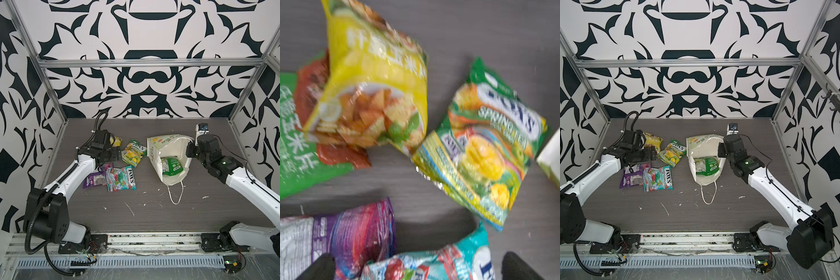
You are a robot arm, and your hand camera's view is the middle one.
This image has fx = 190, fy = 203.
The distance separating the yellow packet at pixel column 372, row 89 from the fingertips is 5.4 in.
